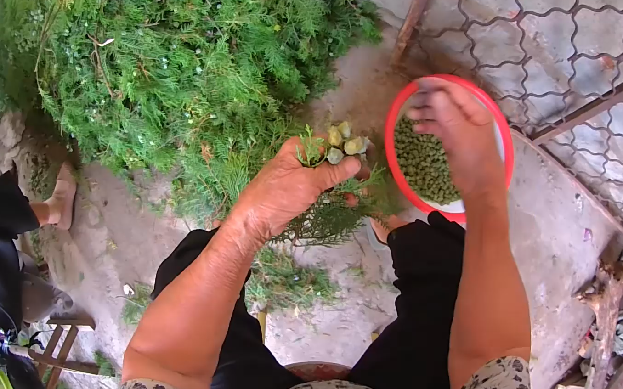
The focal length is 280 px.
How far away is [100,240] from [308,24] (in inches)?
34.20

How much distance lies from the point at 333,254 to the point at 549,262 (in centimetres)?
81.4

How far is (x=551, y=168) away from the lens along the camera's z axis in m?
0.721

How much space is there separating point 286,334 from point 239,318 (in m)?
0.398

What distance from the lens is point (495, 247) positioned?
0.233 m

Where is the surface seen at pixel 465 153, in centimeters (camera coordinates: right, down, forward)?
(14.9, -4.0, 24.2)

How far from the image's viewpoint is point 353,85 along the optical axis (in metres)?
0.737

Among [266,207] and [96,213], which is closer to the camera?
[266,207]

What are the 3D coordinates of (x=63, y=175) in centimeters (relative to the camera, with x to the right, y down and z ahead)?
(-83.9, -6.4, 68.1)

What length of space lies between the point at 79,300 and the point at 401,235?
1.058 meters

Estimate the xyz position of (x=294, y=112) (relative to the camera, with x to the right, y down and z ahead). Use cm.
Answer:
(-4.4, -22.1, 73.7)

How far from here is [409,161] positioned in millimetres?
690

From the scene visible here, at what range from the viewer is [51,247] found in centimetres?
71.2

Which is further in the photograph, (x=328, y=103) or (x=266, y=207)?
(x=328, y=103)

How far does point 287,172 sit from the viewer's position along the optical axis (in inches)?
8.96

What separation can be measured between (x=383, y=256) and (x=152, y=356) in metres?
0.621

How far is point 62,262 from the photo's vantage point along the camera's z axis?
716 mm

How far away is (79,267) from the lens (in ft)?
2.307

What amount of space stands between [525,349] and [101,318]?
1095 millimetres

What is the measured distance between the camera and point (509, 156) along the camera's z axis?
0.612m
